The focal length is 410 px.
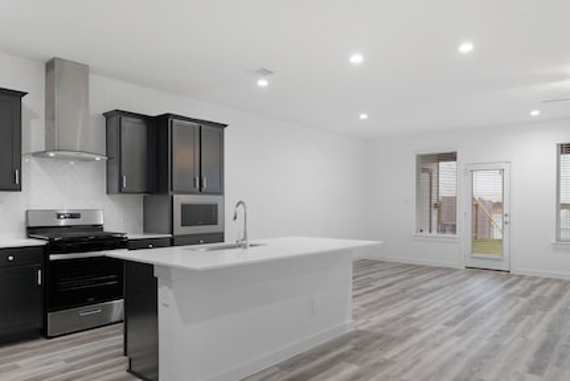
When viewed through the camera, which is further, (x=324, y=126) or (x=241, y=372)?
(x=324, y=126)

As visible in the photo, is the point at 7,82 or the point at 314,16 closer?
the point at 314,16

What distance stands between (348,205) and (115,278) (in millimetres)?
5755

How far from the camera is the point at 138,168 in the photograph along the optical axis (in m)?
5.13

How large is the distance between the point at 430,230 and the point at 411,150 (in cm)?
182

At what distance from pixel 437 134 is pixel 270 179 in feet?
12.7

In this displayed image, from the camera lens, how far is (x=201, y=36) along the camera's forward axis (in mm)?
3932

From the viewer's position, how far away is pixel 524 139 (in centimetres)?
752

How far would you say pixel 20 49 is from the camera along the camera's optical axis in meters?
4.30

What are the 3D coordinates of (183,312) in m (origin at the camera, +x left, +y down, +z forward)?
(0.66, 0.80, 2.69)

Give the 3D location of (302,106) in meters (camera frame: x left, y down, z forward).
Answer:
(-0.29, -1.33, 6.66)

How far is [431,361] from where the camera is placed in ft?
10.7

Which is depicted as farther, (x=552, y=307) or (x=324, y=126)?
(x=324, y=126)

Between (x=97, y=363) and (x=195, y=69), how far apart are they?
321 centimetres

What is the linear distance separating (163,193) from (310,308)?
2.50 metres

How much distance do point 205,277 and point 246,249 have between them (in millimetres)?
616

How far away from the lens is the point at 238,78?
520 cm

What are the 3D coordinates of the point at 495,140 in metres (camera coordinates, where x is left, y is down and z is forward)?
(-4.10, -0.96, 7.88)

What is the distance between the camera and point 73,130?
4.53 m

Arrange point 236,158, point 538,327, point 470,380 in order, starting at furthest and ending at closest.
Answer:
point 236,158
point 538,327
point 470,380

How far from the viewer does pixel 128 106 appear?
542 cm

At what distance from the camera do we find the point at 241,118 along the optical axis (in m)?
6.95

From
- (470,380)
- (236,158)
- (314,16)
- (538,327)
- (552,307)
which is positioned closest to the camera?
(470,380)
